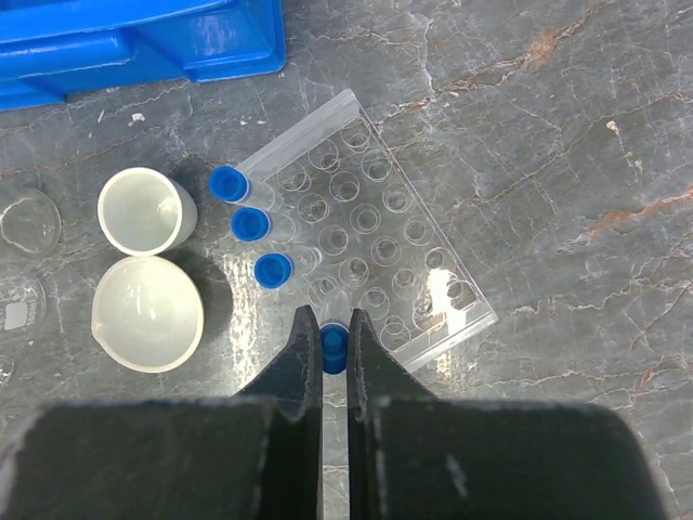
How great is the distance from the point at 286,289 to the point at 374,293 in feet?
0.166

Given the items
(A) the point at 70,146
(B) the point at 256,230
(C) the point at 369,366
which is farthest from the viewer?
(A) the point at 70,146

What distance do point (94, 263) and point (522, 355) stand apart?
0.845 feet

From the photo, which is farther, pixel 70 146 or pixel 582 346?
pixel 70 146

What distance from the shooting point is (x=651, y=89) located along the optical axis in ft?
0.728

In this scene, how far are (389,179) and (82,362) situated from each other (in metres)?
0.218

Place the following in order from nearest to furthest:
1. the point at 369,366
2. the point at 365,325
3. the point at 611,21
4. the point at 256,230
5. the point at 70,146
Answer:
the point at 369,366, the point at 365,325, the point at 256,230, the point at 611,21, the point at 70,146

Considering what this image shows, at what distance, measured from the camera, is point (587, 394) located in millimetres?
233

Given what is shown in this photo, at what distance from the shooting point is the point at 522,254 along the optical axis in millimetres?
232

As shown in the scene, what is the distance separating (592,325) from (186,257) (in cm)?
23.4

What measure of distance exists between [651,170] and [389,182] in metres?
0.140

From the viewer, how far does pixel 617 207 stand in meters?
0.227

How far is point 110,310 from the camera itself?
236mm

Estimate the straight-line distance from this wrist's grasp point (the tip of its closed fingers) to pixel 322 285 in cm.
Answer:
9.5

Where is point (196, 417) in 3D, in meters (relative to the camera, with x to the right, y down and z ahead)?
(-0.012, 0.013, 0.034)

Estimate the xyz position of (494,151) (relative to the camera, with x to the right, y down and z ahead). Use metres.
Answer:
(0.082, -0.060, 0.231)

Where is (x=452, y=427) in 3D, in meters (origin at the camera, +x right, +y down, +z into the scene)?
(0.009, 0.013, 0.033)

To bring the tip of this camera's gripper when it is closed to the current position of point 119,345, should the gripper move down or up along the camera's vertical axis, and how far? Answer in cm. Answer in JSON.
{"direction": "down", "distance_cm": 2.6}

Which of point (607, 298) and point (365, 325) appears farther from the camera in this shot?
point (607, 298)

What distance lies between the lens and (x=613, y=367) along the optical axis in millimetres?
231

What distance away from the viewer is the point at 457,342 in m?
0.238

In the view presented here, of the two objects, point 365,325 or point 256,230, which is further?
point 256,230

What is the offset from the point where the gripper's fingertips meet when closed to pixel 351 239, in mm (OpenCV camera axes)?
(6, -33, 92)

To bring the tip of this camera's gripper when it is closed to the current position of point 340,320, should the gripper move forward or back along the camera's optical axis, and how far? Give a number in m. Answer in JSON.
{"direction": "forward", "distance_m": 0.095}

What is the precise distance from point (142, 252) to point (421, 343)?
0.157m

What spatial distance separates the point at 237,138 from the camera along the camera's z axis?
0.243 m

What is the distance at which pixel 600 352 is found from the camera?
0.760 ft
